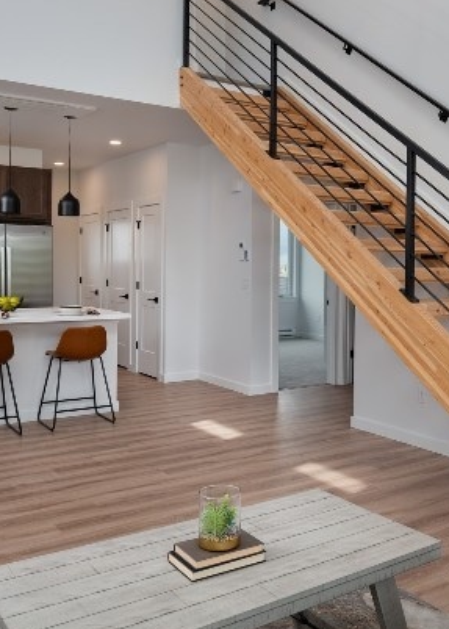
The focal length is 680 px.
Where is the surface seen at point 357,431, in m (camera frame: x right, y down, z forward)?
(1.14, 0.99, 5.71)

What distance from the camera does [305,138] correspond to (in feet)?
18.8

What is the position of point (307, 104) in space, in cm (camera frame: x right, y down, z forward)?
(78, -197, 627)

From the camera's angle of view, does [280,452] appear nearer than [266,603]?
No

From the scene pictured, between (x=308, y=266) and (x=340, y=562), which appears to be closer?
(x=340, y=562)

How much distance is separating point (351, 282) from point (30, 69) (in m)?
3.13

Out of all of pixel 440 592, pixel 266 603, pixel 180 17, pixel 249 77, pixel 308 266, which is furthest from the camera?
pixel 308 266

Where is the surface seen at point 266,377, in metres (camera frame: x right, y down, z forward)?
(0.47, 0.68, 7.38)

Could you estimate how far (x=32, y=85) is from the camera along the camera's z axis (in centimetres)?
543

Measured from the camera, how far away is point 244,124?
5.21 m

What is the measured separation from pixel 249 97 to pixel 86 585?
16.8 feet

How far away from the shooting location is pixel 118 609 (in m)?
1.79

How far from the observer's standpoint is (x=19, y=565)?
6.79 ft

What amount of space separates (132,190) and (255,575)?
716 centimetres

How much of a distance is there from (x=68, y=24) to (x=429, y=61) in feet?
9.36

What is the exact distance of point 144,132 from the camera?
722cm

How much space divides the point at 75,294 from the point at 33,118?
3915 millimetres

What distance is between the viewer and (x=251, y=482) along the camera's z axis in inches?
171

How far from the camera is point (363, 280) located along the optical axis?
12.8 feet

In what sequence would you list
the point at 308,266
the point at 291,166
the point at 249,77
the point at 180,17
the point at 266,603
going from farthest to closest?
the point at 308,266, the point at 249,77, the point at 180,17, the point at 291,166, the point at 266,603

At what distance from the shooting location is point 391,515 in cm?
377

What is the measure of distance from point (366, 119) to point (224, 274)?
2676 millimetres
